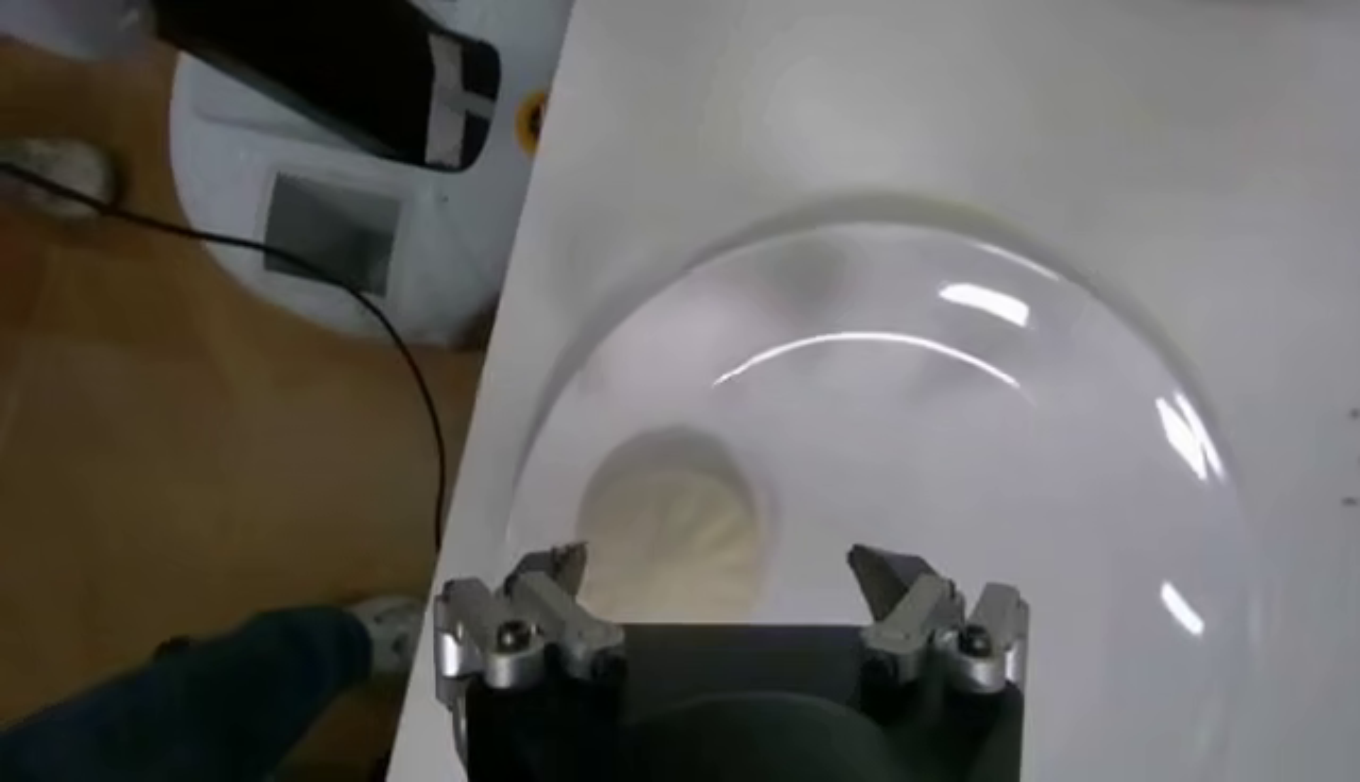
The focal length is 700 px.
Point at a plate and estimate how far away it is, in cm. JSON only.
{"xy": [950, 419], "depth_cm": 31.6}
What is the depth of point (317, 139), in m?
0.845
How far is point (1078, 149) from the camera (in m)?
0.327
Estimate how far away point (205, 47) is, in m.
0.638
